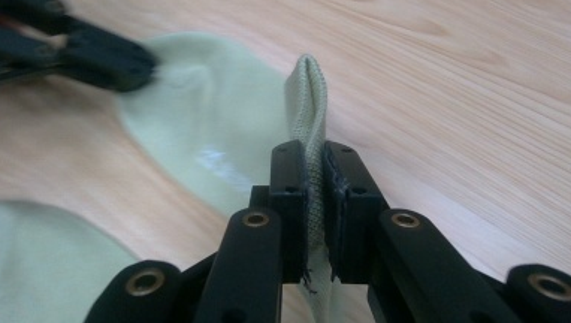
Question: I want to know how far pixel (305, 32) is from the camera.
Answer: 7.7 inches.

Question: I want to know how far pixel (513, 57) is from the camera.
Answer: 7.5 inches.

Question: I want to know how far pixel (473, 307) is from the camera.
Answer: 2.0 inches.

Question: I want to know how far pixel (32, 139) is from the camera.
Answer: 6.5 inches.

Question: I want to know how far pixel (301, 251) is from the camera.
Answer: 3.2 inches.

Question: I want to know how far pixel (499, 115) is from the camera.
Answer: 7.0 inches.

